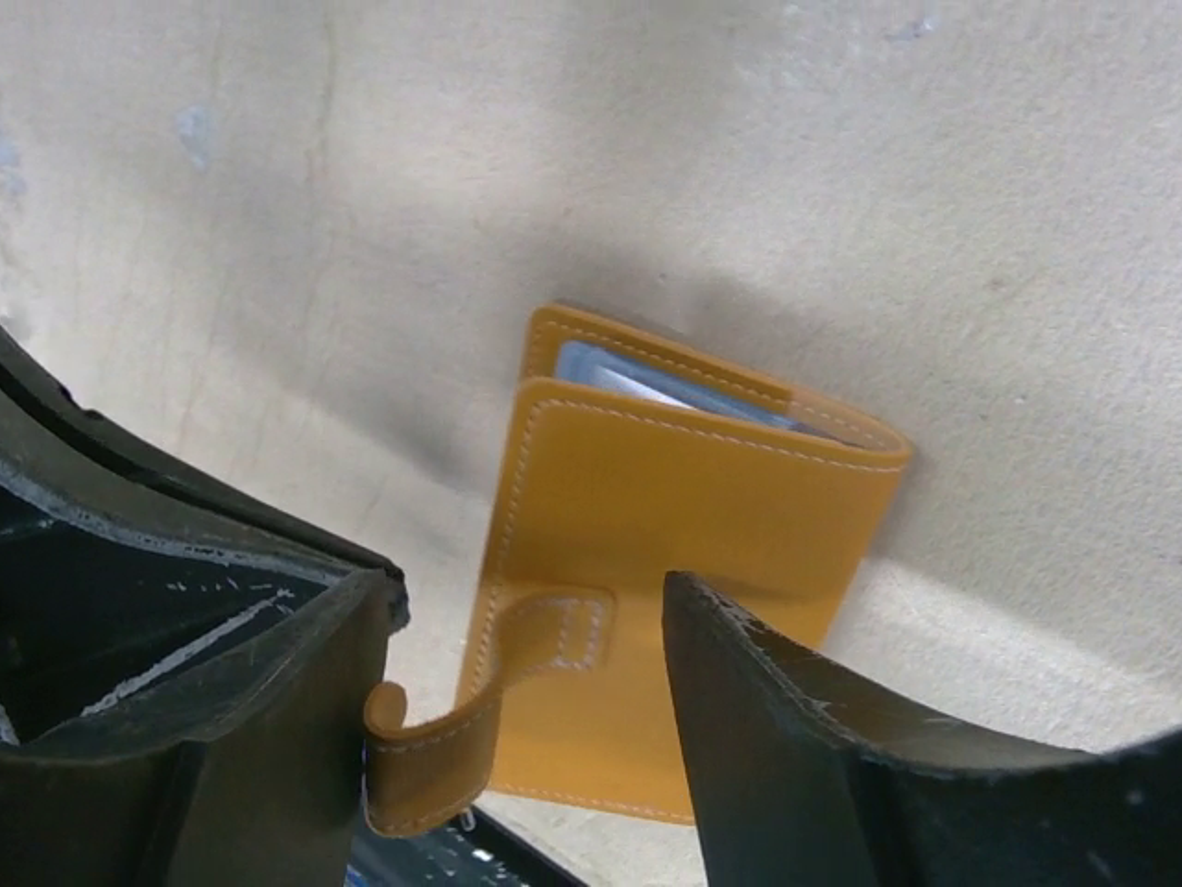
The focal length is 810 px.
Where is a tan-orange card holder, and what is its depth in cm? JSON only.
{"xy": [651, 488], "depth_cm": 14.3}
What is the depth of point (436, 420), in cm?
21.4
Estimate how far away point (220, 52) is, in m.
0.212
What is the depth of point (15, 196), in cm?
28.7
